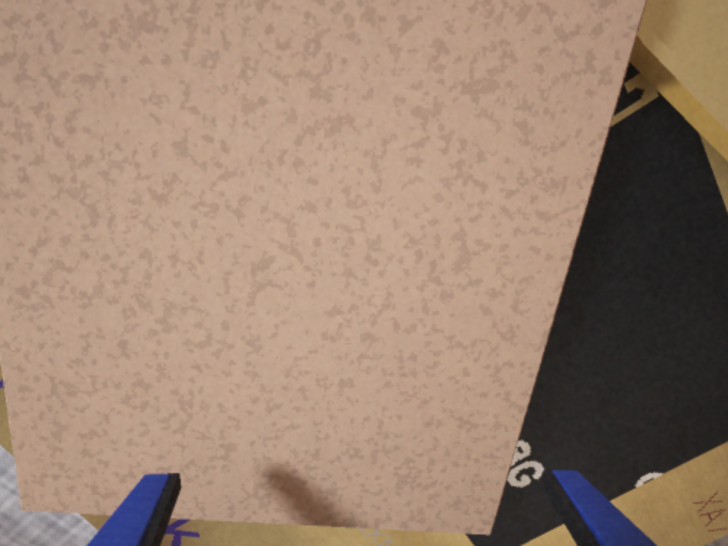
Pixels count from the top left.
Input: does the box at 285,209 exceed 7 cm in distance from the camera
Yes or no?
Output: Yes
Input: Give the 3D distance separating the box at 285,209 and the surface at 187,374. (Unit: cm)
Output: 5.1 cm
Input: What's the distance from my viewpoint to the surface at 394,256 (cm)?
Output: 11.8 cm
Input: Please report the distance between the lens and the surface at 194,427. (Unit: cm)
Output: 12.8 cm
